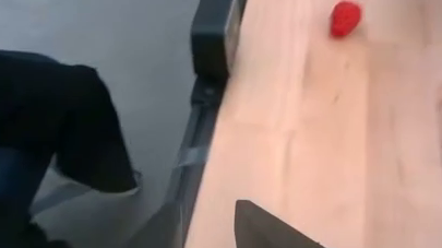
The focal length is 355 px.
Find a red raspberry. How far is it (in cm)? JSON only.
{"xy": [346, 17], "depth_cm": 27.8}
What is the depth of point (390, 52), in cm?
27.4
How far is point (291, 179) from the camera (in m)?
0.23
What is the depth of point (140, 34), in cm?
150.3
